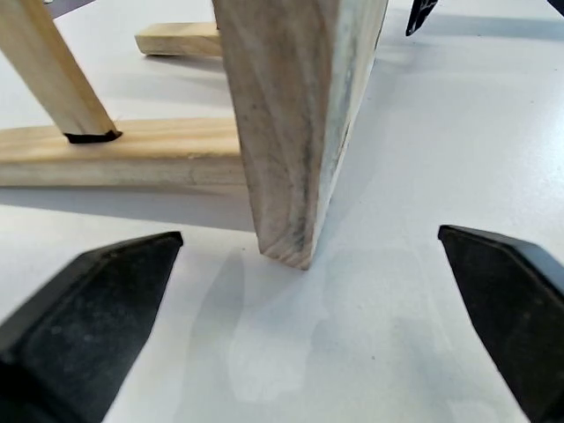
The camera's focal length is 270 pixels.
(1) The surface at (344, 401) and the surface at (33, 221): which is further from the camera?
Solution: the surface at (33, 221)
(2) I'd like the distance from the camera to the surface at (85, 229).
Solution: about 14.6 cm
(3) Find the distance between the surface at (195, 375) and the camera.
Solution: about 10.2 cm
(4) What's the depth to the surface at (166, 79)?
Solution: about 25.1 cm
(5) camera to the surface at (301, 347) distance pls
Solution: about 10.6 cm
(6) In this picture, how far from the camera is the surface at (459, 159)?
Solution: about 17.0 cm
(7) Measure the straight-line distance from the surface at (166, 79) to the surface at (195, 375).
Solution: about 25.9 cm
